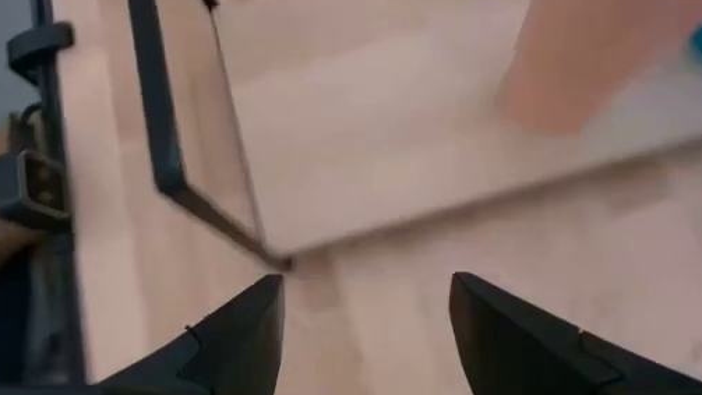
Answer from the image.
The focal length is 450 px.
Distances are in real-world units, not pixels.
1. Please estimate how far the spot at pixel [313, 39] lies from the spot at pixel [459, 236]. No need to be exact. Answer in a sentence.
My estimate is 17 cm.
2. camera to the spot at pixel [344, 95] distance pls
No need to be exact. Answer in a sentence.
Its depth is about 31 cm.
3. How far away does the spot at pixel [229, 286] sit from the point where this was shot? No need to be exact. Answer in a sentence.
The depth is 31 cm.
